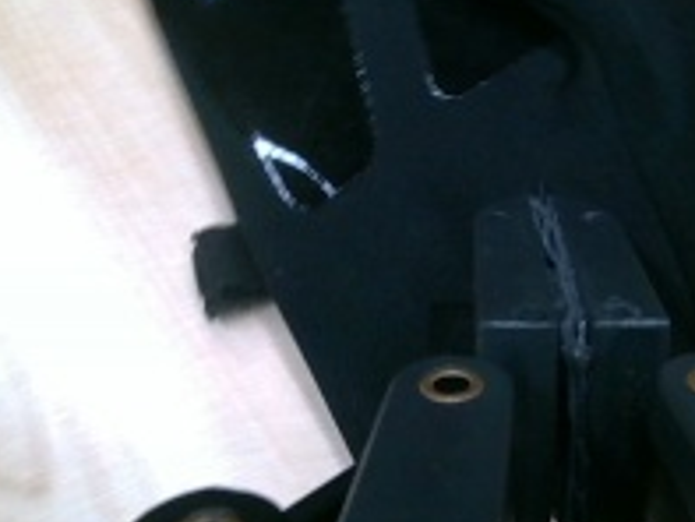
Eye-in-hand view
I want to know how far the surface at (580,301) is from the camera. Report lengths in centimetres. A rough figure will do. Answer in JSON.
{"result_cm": 7}
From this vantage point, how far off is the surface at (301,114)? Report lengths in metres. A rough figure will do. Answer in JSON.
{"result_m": 0.12}
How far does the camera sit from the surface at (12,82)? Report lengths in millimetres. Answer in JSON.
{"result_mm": 142}
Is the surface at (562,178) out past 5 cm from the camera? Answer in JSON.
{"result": true}
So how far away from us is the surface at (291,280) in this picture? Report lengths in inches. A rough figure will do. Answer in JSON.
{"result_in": 4}
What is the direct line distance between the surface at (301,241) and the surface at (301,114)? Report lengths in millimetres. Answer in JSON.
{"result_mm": 23}
